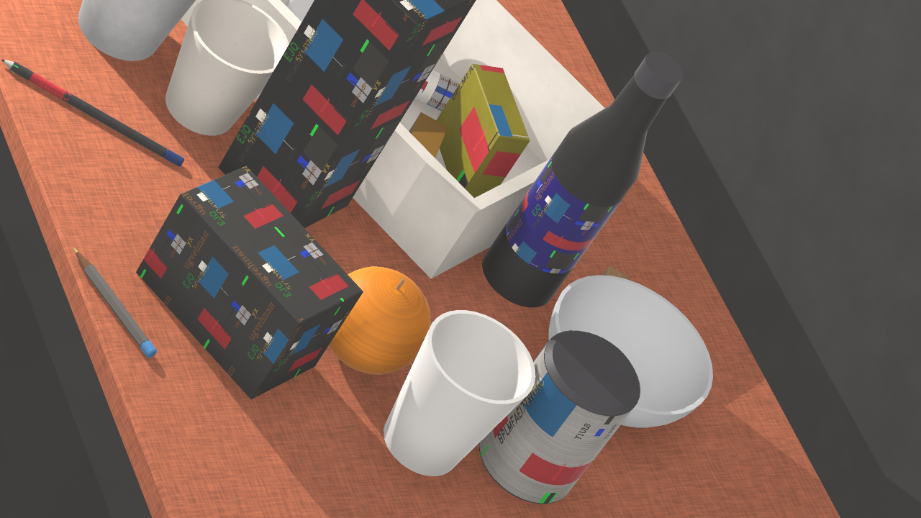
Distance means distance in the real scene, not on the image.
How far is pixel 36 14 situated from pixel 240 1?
0.15 metres

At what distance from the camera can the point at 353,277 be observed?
2.03 meters

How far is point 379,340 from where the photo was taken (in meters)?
2.01

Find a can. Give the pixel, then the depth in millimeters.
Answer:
[562, 417], 1983 millimeters

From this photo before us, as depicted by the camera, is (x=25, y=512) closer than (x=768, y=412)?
Yes

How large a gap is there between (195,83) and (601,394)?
383 millimetres

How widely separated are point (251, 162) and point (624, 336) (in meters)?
0.31

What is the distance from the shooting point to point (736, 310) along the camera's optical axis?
8.389 feet

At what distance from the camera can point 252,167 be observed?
6.924ft

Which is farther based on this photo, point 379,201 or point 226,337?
point 379,201

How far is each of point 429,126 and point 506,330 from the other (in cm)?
26.5

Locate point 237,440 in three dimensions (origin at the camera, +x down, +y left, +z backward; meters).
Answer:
(0.122, 0.150, -1.960)

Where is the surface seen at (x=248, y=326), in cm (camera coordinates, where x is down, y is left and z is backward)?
(4.6, 14.3, -196.8)

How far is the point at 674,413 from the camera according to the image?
2.10 meters

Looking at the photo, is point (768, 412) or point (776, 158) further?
point (776, 158)

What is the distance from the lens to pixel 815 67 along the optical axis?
8.102 ft

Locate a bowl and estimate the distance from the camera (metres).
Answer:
(644, 340), 2.189 metres

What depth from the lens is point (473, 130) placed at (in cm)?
221.1

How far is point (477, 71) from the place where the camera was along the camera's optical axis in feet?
7.28
